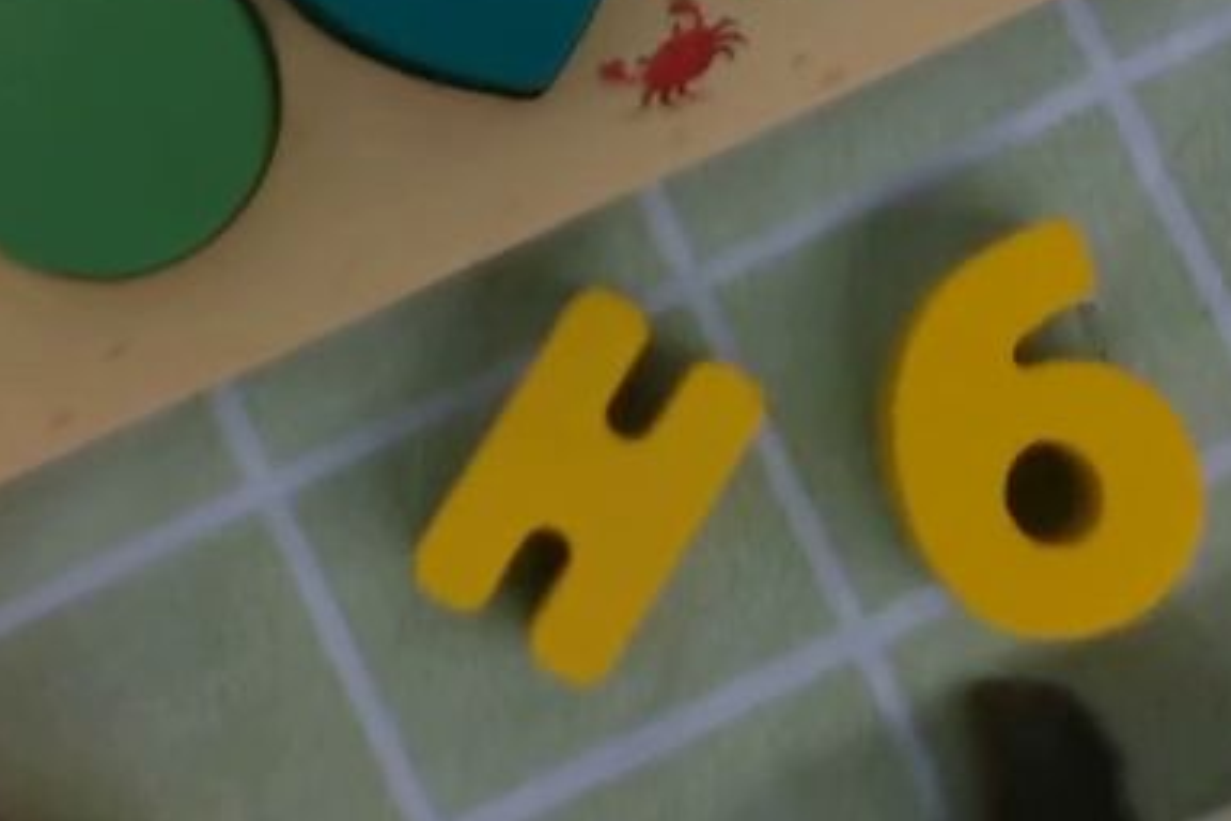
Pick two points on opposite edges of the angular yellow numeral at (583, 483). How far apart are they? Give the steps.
Physical size ~ 2.1 cm
Opposite edges: (493, 426), (685, 548)
Size in the image = sqrt((685 - 493)**2 + (548 - 426)**2) = 227 px
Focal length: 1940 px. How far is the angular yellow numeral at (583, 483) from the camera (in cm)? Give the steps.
Distance from the camera = focal length * physical size / size in the image = 1940 * 2.1 / 227 = 17.9 cm
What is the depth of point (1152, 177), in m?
0.196
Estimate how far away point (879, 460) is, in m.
0.189
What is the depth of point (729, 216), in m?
0.194
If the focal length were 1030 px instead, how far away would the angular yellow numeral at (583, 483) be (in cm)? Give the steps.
Distance from the camera = focal length * physical size / size in the image = 1030 * 2.1 / 227 = 9.5 cm
